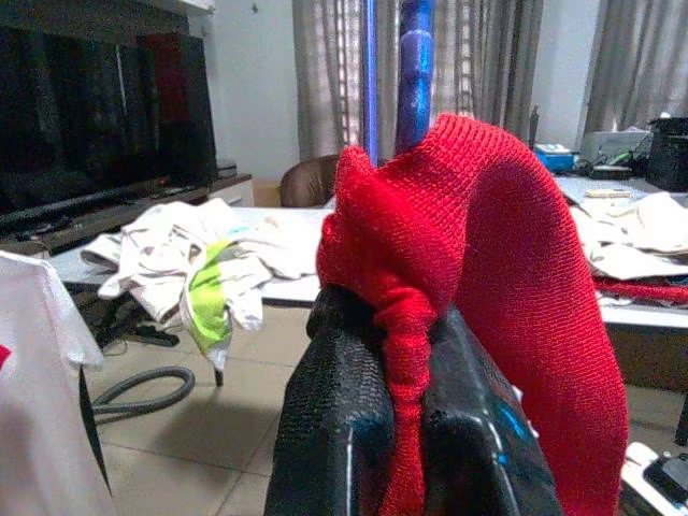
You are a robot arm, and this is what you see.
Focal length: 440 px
**Camera distance of pixel (390, 261) (mm)? Just the number.**
67

**Tell me how far into the scene pixel (639, 318) sits, measured from the camera. I need it in mm. Just the number.**
659

**Determine whether pixel (28, 421) is positioned farther from the camera than pixel (409, 285). Reply YES or NO.**
YES

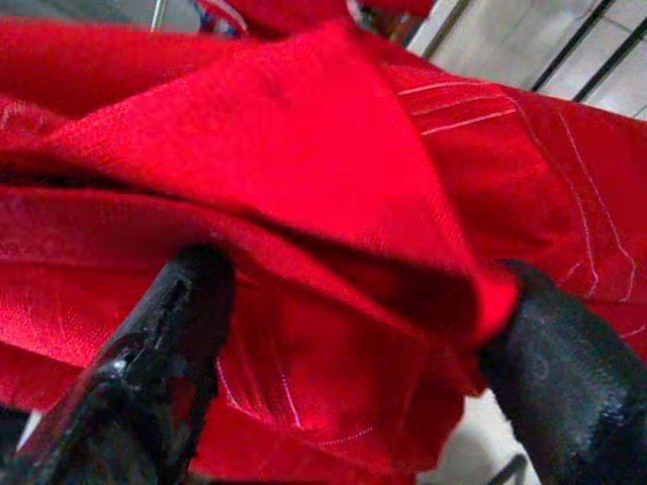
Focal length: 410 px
**Camera distance of pixel (523, 364) (mm)? Just the number.**
71

**Tell me how far into the scene pixel (334, 445) sits, measured from the camera. I need it in mm. Just the number.**
103

**Determine whether pixel (527, 25) is positioned farther from the camera than pixel (212, 215). Reply YES or NO.**
YES

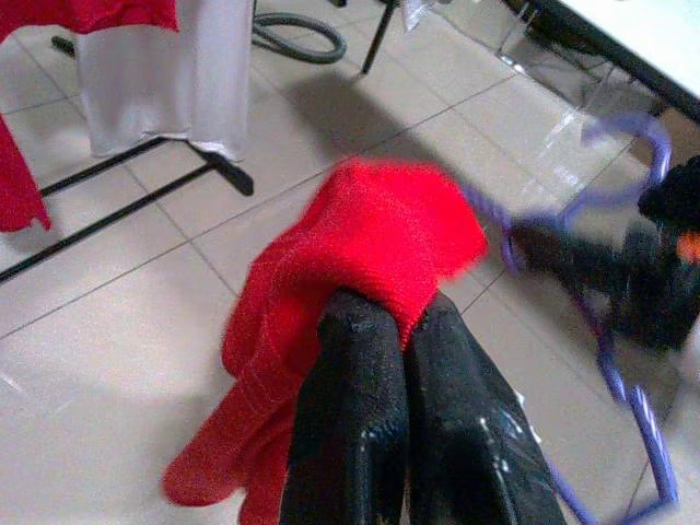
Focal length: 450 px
**Camera distance of pixel (43, 288) (mm)? Just the number.**
880

**Tell me how far into the scene pixel (164, 150) sits, measured from the camera. I need it in mm. Just the number.**
1120

**Determine whether pixel (137, 397) is positioned farther from the camera than pixel (103, 189). Reply YES or NO.**
NO

